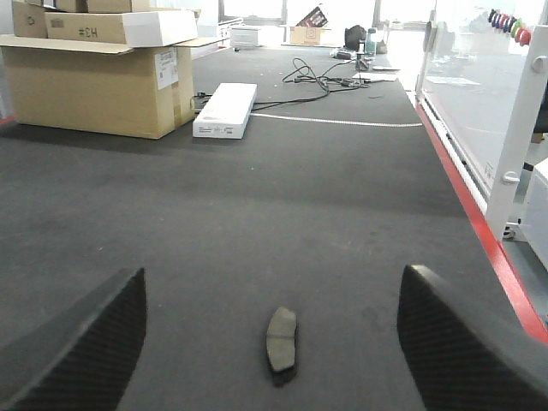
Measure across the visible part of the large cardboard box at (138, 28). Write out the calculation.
True span ≈ 38.7 cm
Opposite edges: (47, 31), (196, 27)
Span in pixels = √((196 − 47)² + (31 − 27)²) = 149 px
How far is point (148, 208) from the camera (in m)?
0.793
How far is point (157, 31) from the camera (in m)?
0.981
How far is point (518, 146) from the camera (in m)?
0.736
